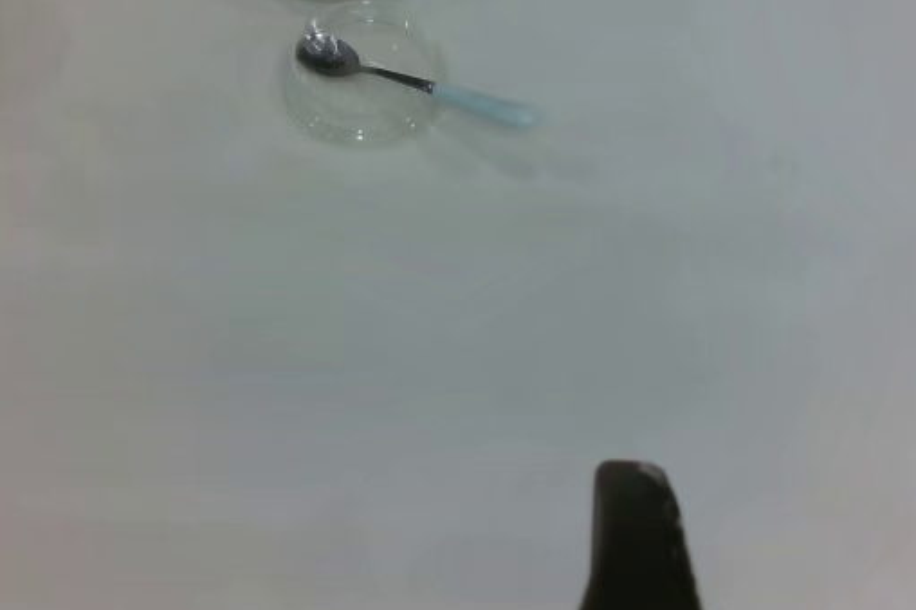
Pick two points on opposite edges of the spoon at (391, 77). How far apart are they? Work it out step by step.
Actual size: about 12.7 cm
Edge pixels: (300, 43), (525, 128)
Apparent size = sqrt((525 - 300)^2 + (128 - 43)^2) = 241 px
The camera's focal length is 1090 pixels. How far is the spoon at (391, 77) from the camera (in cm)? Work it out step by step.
Depth = focal length * actual size / apparent size = 1090 * 12.7 / 241 = 57.4 cm
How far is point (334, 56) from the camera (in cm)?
58.0
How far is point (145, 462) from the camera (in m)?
0.470
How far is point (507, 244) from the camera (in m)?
0.530
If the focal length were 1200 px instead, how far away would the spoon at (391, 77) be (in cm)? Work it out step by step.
Depth = focal length * actual size / apparent size = 1200 * 12.7 / 241 = 63.2 cm
